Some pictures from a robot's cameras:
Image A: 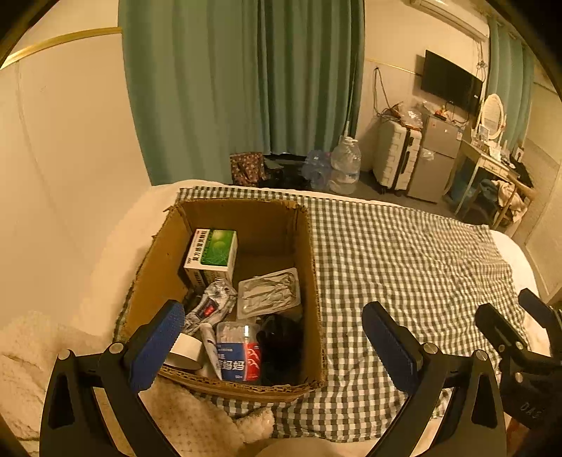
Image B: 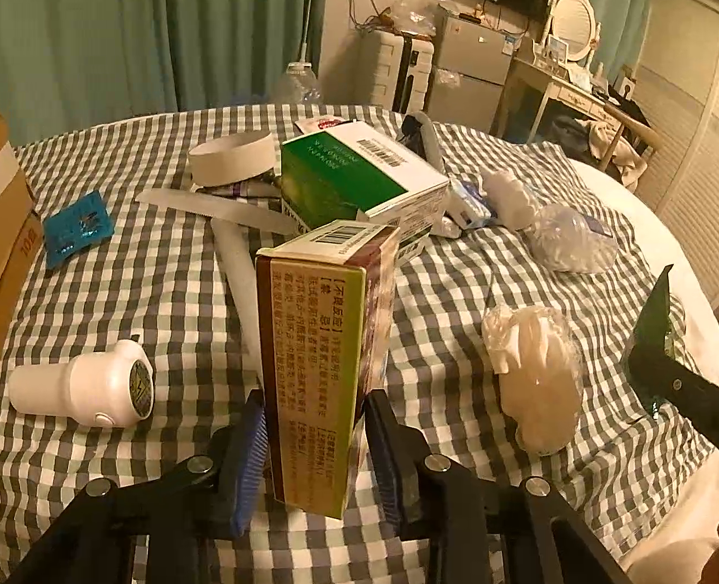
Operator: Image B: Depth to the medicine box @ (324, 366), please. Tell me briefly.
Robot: The medicine box @ (324, 366) appears at a camera distance of 9.2cm.
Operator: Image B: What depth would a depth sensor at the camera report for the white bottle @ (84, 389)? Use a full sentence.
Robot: The white bottle @ (84, 389) has a depth from the camera of 12.7cm.
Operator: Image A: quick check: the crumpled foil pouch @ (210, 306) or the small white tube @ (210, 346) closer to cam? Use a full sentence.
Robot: Depth-wise, of the crumpled foil pouch @ (210, 306) and the small white tube @ (210, 346), the nearer is the small white tube.
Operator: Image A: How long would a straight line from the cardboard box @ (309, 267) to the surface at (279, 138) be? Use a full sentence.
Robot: Measured point to point, the cardboard box @ (309, 267) and the surface at (279, 138) are 200.3cm apart.
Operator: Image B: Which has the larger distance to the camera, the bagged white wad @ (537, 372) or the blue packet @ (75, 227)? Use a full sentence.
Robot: Comparing how far the bagged white wad @ (537, 372) and the blue packet @ (75, 227) are from the camera, the farther is the blue packet.
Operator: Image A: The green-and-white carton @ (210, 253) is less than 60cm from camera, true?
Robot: yes
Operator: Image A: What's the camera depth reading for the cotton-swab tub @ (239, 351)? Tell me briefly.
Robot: The cotton-swab tub @ (239, 351) appears at a camera distance of 23.4cm.
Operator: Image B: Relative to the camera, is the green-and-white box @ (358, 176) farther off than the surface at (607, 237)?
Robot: no
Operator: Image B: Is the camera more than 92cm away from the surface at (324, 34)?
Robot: yes
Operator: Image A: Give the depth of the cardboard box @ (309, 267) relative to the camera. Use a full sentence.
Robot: Along the camera's viewing axis, the cardboard box @ (309, 267) is 27.1cm out.
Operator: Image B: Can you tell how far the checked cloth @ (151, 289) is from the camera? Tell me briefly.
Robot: Measured from the camera, the checked cloth @ (151, 289) is 20.8cm away.
